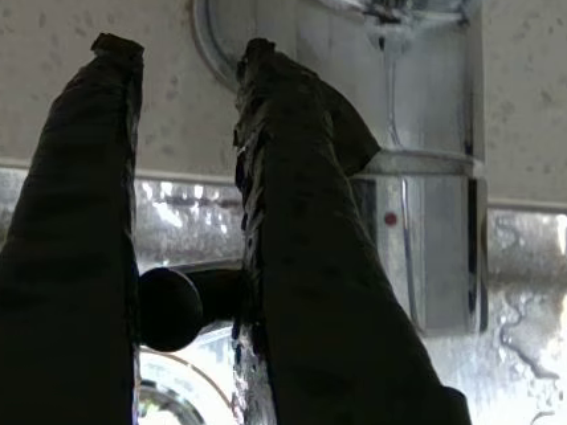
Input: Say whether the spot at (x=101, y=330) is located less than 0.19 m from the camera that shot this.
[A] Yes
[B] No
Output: [A]
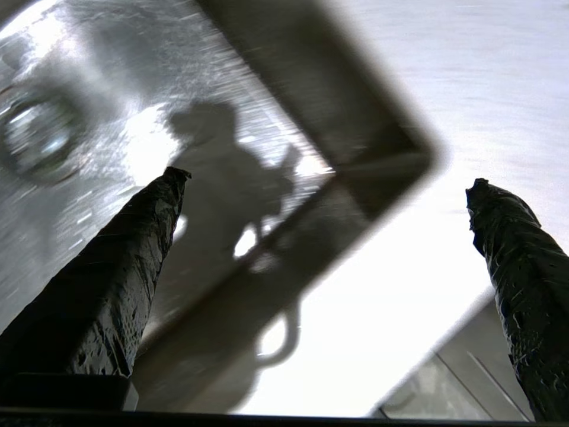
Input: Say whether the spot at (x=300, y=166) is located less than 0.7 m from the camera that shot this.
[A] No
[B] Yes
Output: [B]
